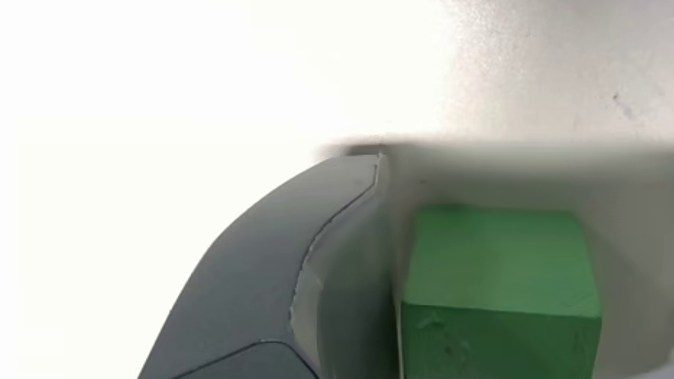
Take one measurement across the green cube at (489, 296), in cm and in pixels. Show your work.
Real size ≈ 3.9 cm
Opposite edges: (404, 293), (600, 301)
Apparent size = sqrt((600 - 404)^2 + (301 - 293)^2) = 196 px
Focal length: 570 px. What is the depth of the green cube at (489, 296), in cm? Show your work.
Depth = focal length * real size / apparent size = 570 * 3.9 / 196 = 11.3 cm
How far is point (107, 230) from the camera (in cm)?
17.1
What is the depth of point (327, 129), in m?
0.141
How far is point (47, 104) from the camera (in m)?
0.151
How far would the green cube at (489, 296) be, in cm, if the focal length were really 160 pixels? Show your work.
Depth = focal length * real size / apparent size = 160 * 3.9 / 196 = 3.2 cm
